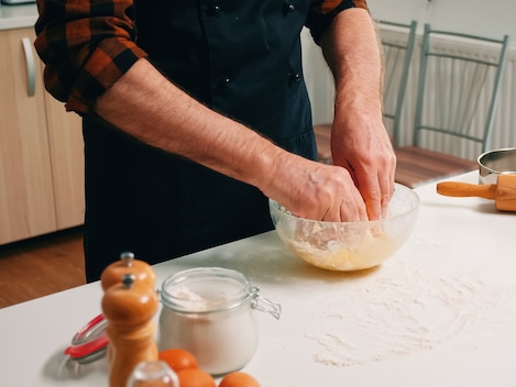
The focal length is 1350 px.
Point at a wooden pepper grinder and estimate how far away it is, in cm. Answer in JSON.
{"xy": [128, 268], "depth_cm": 149.6}
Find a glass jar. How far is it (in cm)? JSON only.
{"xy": [211, 317], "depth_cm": 167.1}
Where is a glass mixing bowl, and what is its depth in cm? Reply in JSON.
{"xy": [349, 234], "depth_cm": 197.1}
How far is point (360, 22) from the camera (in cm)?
241.3
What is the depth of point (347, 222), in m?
1.971
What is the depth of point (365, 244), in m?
1.962
